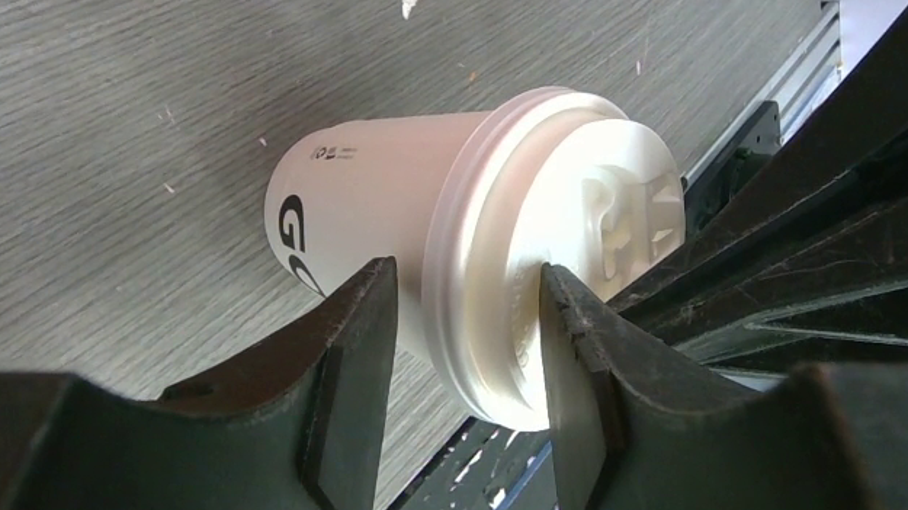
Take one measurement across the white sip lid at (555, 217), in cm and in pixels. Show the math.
Real size: about 7.7 cm
Opposite edges: (439, 376), (627, 120)
Size in pixels = sqrt((627 - 439)^2 + (376 - 120)^2) = 318 px
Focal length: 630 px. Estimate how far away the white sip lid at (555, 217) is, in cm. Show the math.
Distance from the camera = focal length * real size / size in pixels = 630 * 7.7 / 318 = 15.3 cm
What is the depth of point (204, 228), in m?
0.204
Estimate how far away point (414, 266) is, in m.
0.145
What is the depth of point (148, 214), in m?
0.192
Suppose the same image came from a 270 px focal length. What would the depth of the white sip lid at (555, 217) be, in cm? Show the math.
Distance from the camera = focal length * real size / size in pixels = 270 * 7.7 / 318 = 6.5 cm
